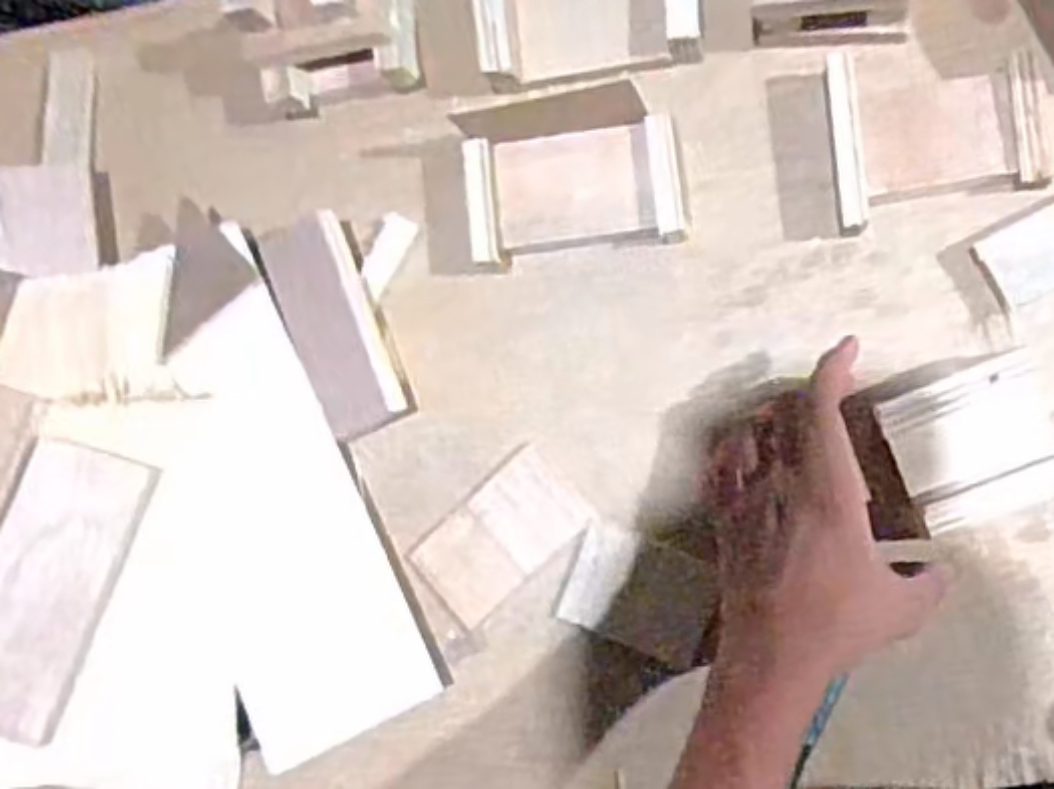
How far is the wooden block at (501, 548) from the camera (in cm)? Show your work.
Endpoints: (435, 596), (560, 479)
Actual size ≈ 9.6 cm
Size in the image = sqrt((560 - 435)^2 + (596 - 479)^2) = 171 px
Focal length ≈ 1130 px
Depth = focal length * actual size / size in the image = 1130 * 9.6 / 171 = 63.4 cm
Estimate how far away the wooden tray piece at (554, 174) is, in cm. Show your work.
Endpoints: (462, 188), (679, 152)
Actual size ≈ 12.2 cm
Size in the image = sqrt((679 - 462)^2 + (188 - 152)^2) = 220 px
Depth = focal length * actual size / size in the image = 1130 * 12.2 / 220 = 62.7 cm
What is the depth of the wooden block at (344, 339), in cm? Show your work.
Endpoints: (290, 223), (376, 431)
Actual size ≈ 12.7 cm
Size in the image = sqrt((376 - 290)^2 + (431 - 223)^2) = 225 px
Depth = focal length * actual size / size in the image = 1130 * 12.7 / 225 = 63.8 cm
